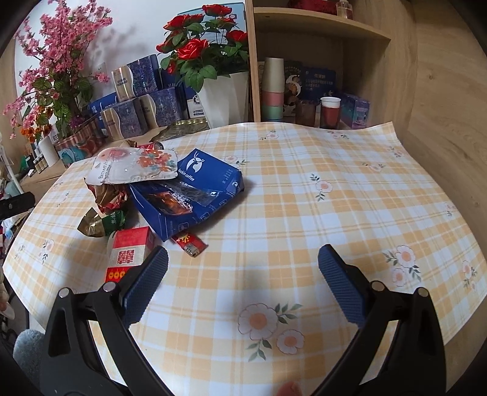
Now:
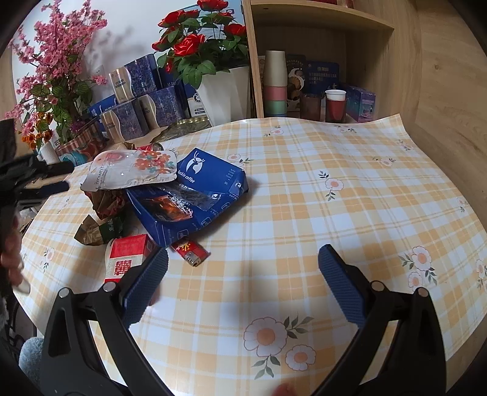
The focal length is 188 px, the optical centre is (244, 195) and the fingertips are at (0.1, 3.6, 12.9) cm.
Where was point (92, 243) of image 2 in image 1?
[94, 234]
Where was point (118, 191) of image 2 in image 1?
[121, 186]
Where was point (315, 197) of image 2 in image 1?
[306, 198]
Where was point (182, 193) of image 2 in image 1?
[183, 189]
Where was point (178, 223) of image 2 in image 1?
[179, 217]
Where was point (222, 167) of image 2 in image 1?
[220, 168]
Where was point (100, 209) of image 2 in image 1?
[103, 203]
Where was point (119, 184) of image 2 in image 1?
[123, 179]
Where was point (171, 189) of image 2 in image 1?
[172, 186]
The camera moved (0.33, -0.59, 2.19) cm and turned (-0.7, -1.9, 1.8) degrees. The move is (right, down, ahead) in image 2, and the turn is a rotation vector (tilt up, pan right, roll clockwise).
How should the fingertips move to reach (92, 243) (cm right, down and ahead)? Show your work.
Same point in image 1: (94, 234)
Lens distortion: too large to triangulate
Estimated depth ≈ 20.3 cm
Right of the camera ≈ -22.4 cm
Down from the camera ≈ 7.1 cm
From the fingertips = (right, down, depth) - fingertips = (-22.4, 7.1, 20.3) - (0.1, 3.6, 12.9) = (-22.5, 3.5, 7.4) cm
Is that point where the fingertips would close? no
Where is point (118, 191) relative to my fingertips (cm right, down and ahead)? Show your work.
Same point in image 1: (121, 186)
Lens distortion: too large to triangulate
Estimated depth ≈ 25.2 cm
Right of the camera ≈ -20.1 cm
Down from the camera ≈ -0.6 cm
From the fingertips = (right, down, depth) - fingertips = (-20.1, -0.6, 25.2) - (0.1, 3.6, 12.9) = (-20.2, -4.2, 12.3) cm
Is that point where the fingertips would close? no
